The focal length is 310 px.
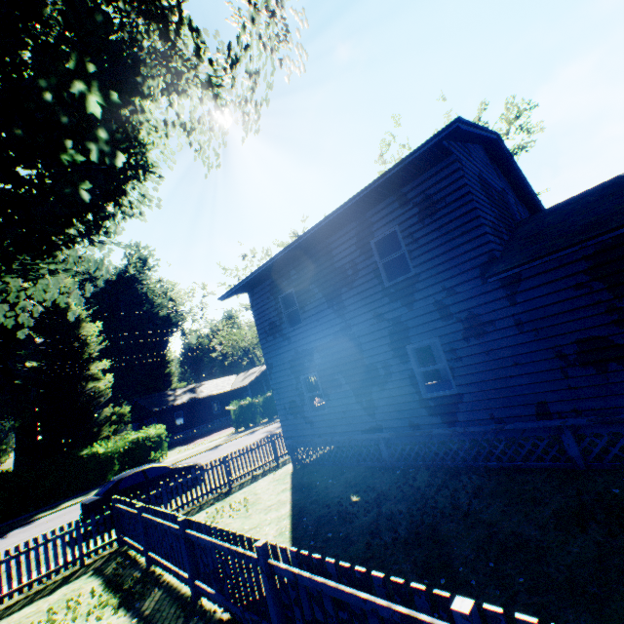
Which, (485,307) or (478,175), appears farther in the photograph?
(478,175)

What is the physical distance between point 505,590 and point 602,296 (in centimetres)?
565

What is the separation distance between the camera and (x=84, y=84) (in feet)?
17.1

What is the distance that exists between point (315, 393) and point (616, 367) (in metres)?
8.76

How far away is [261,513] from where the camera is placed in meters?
9.37

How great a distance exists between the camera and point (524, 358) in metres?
7.36

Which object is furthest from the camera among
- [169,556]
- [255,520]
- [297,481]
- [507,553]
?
[297,481]

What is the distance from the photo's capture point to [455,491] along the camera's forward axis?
7.36m

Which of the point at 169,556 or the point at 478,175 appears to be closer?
the point at 169,556

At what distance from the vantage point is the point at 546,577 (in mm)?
4332

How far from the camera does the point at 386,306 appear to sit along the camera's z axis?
9828mm

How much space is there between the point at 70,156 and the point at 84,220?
6.36m

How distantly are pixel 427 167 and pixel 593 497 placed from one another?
812 centimetres

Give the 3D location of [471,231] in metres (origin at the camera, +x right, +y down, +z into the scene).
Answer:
(4.08, -2.06, 7.99)

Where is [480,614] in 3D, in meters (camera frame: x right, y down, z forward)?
(2.19, 3.94, 4.06)

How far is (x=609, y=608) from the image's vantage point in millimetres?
3666

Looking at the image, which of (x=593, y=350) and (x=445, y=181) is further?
(x=445, y=181)

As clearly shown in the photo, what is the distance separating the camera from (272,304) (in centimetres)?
1377

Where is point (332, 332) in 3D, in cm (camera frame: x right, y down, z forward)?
(77, 77, 1143)

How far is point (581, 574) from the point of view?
4.22 m

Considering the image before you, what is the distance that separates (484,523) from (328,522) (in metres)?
3.56

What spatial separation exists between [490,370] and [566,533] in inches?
140

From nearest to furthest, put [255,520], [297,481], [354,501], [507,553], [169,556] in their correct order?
1. [507,553]
2. [169,556]
3. [354,501]
4. [255,520]
5. [297,481]
